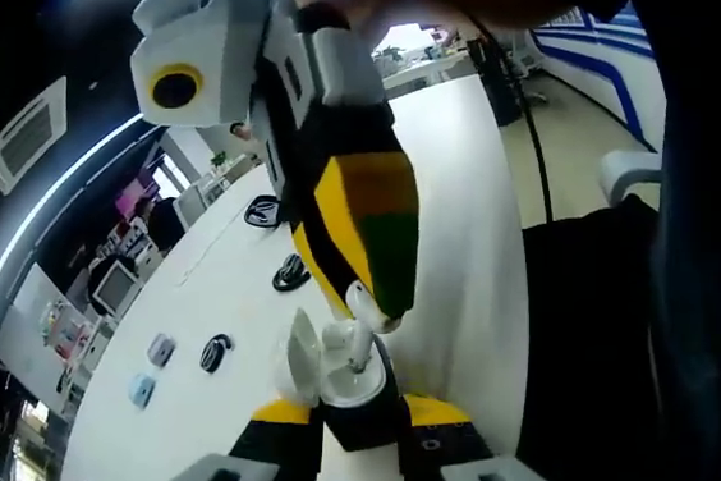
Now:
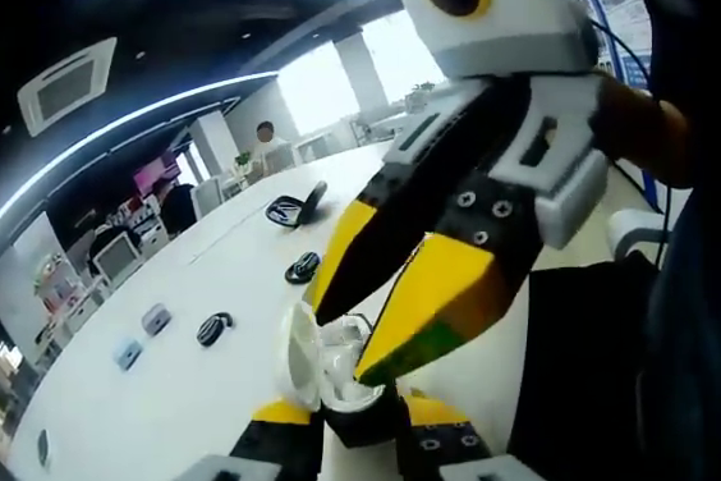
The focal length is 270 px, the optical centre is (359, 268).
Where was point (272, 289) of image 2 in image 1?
[263, 300]
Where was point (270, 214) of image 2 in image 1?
[249, 218]
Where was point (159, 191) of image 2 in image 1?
[142, 211]
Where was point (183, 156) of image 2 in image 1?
[160, 170]
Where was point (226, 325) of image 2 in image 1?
[226, 348]
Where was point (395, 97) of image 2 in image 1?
hidden
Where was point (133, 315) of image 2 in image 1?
[139, 350]
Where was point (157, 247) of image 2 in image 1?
[153, 266]
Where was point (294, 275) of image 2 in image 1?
[281, 282]
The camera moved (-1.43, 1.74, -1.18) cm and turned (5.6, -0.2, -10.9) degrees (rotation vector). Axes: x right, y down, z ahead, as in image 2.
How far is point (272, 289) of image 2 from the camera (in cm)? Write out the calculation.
Same point in image 1: (263, 300)
Lens distortion: small
Without the rotation = (263, 300) rotated by (-5.6, 0.2, 10.9) degrees = (256, 308)
Disparity in y = 308 - 289 = 19 px
Pixels from centre = 308 - 268 = 40 px
Depth = (focal length · move down - pixels from centre · move ahead) / disparity = (270 · 1.74 - 40 · (-1.18)) / 19 = (469.8 - (-47.2)) / 19 = 517 / 19 = 27.2 cm
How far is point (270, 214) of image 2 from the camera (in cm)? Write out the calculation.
Same point in image 1: (249, 218)
Lens distortion: too large to triangulate
Estimated depth ≈ 39.0 cm
